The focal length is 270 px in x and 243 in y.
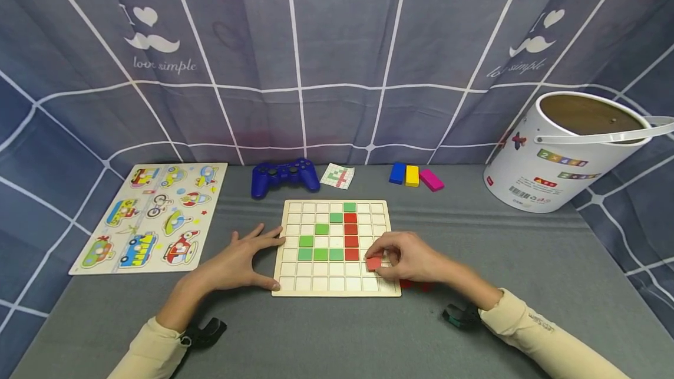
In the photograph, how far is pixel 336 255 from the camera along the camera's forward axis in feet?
1.693

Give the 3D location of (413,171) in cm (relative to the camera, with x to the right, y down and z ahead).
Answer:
(18.2, -4.9, 65.4)

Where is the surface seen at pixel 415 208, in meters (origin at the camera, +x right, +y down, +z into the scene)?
(0.170, 0.045, 0.596)

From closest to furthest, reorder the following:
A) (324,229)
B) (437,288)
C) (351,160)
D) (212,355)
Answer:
(212,355) < (437,288) < (324,229) < (351,160)

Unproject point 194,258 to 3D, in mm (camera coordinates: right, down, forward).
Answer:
(-265, 142, 503)

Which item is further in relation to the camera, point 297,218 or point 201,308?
point 297,218

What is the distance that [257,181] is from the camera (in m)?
0.598

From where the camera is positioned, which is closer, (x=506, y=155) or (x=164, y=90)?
(x=164, y=90)

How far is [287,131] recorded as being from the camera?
0.582 meters

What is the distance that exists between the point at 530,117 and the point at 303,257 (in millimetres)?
514

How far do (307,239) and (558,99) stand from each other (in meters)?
0.585

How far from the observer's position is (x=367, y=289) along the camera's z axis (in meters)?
0.475

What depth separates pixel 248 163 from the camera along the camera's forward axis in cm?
67.5

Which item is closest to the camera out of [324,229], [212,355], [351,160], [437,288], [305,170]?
[212,355]

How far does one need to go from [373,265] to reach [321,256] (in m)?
0.098

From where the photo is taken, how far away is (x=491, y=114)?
576 mm

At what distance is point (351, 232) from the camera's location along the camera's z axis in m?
0.546

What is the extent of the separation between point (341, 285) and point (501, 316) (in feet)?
0.789

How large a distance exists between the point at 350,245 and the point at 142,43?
20.60 inches

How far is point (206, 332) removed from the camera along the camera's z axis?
1.305ft

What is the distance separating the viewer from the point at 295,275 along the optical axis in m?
0.491

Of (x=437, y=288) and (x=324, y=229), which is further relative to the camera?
(x=324, y=229)

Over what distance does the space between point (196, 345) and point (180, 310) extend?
3.16 inches
